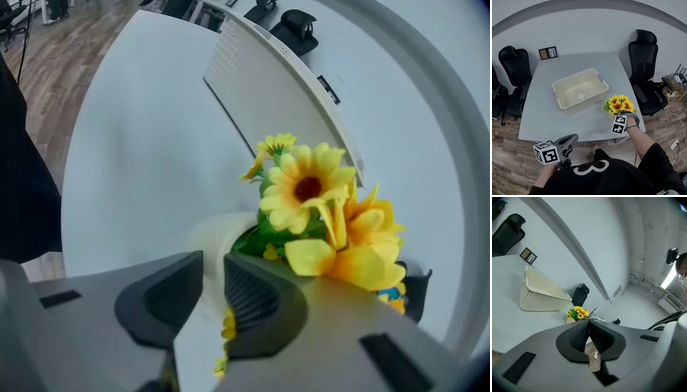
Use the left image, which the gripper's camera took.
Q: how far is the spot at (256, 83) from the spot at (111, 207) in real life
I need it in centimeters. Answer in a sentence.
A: The vector from the spot at (111, 207) to the spot at (256, 83) has a length of 23.2cm.
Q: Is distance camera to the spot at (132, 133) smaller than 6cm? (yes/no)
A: No.
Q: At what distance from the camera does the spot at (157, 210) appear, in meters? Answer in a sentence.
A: The z-distance from the camera to the spot at (157, 210) is 0.130m.
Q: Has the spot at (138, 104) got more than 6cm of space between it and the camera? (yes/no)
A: Yes.
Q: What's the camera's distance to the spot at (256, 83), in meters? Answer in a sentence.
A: The spot at (256, 83) lies at roughly 0.161m from the camera.
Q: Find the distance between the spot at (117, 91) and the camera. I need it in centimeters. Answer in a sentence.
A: Along the camera's viewing axis, the spot at (117, 91) is 12.0cm out.
